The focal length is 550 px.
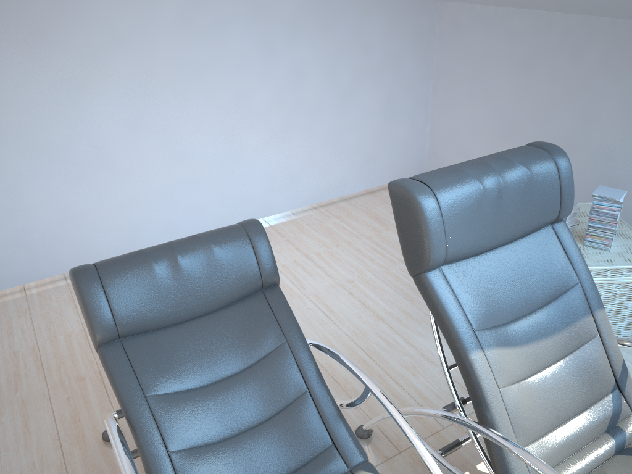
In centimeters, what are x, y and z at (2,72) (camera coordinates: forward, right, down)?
(302, -173, -91)

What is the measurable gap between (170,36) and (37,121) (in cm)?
94

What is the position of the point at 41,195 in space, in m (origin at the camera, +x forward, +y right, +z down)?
(3.38, -1.69, -0.25)

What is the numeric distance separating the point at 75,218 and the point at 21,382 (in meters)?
1.15

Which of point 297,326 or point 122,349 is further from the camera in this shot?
point 297,326

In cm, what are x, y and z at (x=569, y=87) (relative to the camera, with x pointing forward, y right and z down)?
(356, 165, -97)

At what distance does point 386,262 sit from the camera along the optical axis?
3.74m

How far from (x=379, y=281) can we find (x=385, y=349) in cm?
67

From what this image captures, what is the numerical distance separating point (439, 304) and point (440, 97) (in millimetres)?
3220

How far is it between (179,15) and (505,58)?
7.46ft

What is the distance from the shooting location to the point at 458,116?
4.48m

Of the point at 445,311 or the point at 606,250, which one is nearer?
the point at 445,311

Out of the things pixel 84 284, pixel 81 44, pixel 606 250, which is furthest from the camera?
pixel 81 44

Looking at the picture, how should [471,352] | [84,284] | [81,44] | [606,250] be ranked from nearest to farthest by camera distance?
1. [471,352]
2. [84,284]
3. [606,250]
4. [81,44]

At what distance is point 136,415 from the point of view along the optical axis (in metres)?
1.77

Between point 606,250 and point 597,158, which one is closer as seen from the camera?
point 606,250

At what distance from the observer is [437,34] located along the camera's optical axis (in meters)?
4.44

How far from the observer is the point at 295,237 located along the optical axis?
409 centimetres

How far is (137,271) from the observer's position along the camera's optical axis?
197 centimetres

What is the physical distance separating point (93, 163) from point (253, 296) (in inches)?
74.0

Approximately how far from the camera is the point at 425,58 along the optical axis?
14.8ft

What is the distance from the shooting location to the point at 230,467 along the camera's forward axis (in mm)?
1801

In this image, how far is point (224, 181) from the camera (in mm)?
3994
